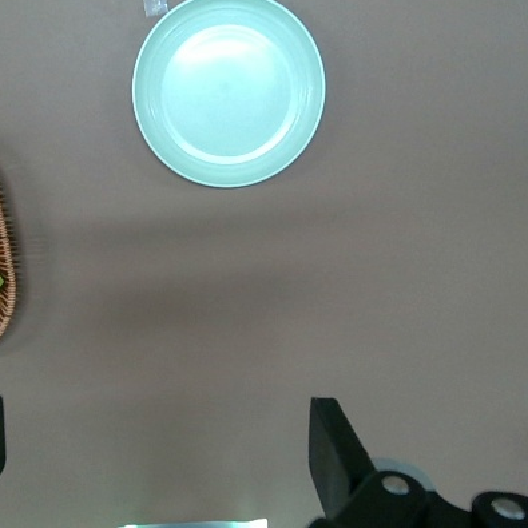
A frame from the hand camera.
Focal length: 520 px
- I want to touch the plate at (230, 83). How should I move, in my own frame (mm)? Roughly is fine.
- 51 mm to the right, then 164 mm up, then 398 mm forward
